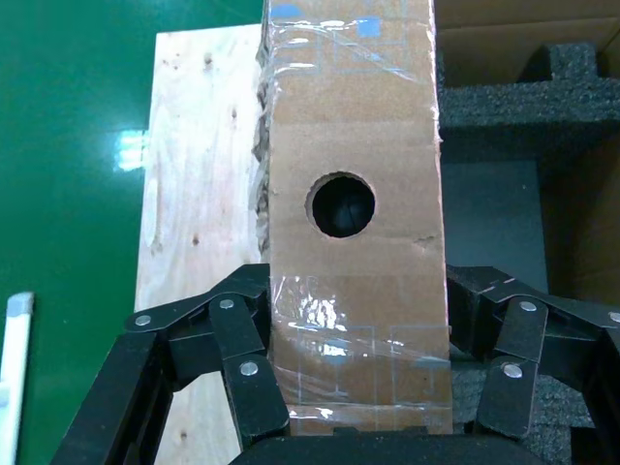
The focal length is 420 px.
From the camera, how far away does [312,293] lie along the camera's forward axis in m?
0.125

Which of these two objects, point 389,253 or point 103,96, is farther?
point 103,96

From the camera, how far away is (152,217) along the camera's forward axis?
0.457 meters

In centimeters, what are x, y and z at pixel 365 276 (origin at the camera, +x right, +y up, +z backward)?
(1.7, -1.3, -12.4)

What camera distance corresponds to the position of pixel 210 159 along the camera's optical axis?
0.452 meters

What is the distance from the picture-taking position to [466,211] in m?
0.476

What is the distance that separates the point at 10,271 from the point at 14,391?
13.1cm

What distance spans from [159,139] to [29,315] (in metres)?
0.241

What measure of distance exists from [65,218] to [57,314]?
107mm

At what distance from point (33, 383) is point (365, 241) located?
1.636ft

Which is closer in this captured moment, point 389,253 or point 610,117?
point 389,253

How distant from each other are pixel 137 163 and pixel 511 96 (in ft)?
1.286

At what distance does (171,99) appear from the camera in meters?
0.471

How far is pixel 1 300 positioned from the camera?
48.7 centimetres

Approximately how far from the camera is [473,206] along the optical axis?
0.475m

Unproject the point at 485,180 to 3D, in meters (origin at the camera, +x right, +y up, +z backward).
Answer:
(0.203, 0.060, -0.476)

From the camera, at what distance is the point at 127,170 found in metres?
0.476

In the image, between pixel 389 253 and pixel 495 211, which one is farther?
pixel 495 211

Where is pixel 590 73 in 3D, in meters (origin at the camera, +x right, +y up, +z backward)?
(0.267, 0.152, -0.387)

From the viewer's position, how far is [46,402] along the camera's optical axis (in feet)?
1.532

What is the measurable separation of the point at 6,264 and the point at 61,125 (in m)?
0.171
